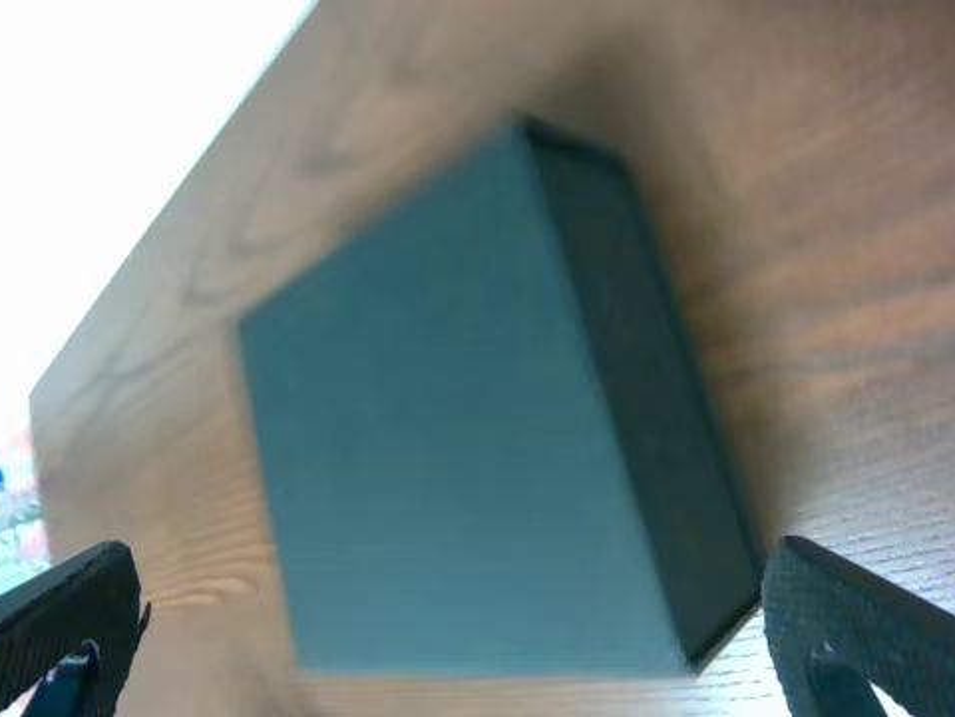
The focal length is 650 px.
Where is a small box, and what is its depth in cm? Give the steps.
Pixel: (512, 530)
Opposite edges: (443, 171), (541, 673)
Size in the image = √((541 − 443)² + (673 − 171)²) = 511 px
Actual size ≈ 17.4 cm
Depth = focal length × actual size / size in the image = 650 × 17.4 / 511 = 22.1 cm
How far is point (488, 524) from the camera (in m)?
0.223
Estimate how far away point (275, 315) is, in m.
0.305
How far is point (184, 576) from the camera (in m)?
0.568
